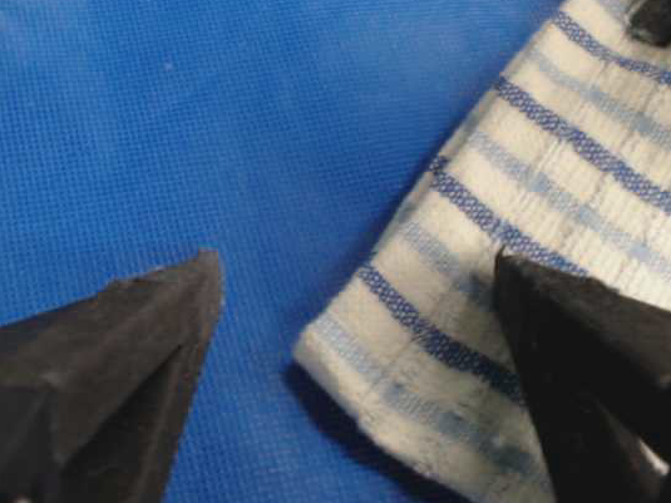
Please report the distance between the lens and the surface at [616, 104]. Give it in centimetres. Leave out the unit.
17.3

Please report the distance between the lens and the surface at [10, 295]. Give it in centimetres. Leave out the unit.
15.2

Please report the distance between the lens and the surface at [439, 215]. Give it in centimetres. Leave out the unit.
15.7

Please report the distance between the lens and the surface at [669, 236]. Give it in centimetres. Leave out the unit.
16.0

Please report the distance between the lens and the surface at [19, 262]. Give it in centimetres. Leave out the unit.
15.5

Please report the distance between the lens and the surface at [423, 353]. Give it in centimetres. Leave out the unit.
14.7

